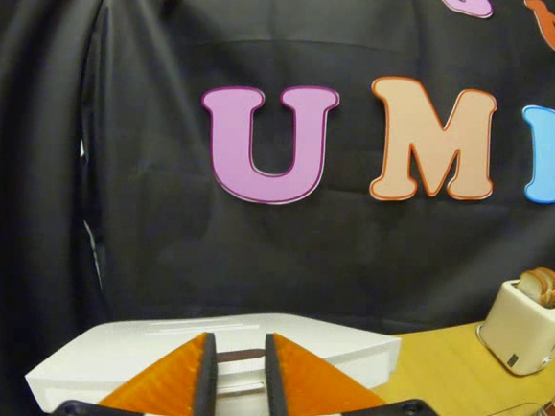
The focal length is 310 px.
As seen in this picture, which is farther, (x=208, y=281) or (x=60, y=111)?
(x=208, y=281)

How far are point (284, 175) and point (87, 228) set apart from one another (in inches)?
18.50

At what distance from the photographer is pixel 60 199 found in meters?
0.511

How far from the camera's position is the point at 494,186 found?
0.593 meters

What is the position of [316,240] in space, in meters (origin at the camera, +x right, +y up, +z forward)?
(0.087, -0.080, 0.664)

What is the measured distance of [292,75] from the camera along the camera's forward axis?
0.606 meters

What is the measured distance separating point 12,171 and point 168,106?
0.372 m

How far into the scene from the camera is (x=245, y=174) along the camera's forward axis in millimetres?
646

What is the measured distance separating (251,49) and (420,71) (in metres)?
0.381

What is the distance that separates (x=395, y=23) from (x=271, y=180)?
0.513m

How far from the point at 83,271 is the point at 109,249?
90 mm

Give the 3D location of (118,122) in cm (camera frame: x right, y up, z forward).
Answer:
(-34.7, 21.7, 58.6)

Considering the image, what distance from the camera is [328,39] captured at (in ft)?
1.890

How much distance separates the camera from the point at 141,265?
0.655 m

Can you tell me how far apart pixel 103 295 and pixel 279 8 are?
906 millimetres

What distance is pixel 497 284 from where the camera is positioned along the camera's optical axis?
65.3 cm

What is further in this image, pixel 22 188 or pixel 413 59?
pixel 413 59

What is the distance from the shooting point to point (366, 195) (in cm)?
63.5

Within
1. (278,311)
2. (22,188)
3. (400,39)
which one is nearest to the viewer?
(22,188)

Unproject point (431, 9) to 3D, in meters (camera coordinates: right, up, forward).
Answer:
(0.393, 0.534, 0.517)

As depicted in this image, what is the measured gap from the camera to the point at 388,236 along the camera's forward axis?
2.133 ft

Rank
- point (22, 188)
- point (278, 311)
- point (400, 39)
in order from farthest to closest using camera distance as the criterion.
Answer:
point (278, 311) → point (400, 39) → point (22, 188)

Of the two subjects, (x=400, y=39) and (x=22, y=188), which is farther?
(x=400, y=39)
